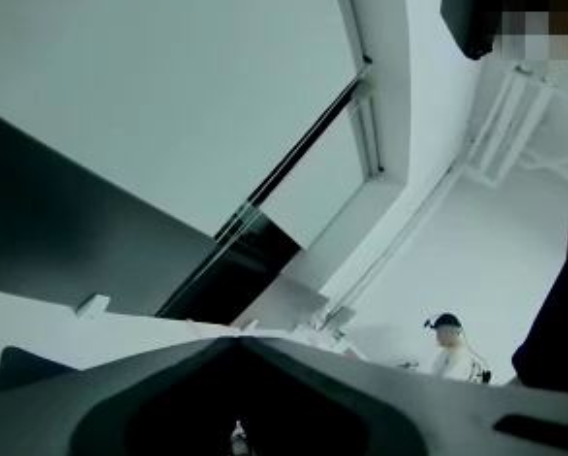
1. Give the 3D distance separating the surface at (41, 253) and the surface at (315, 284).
Approximately 1.49 m.
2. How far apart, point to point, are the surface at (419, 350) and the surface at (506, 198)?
Approximately 1.59 m.
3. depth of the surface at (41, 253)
Approximately 0.34 m.
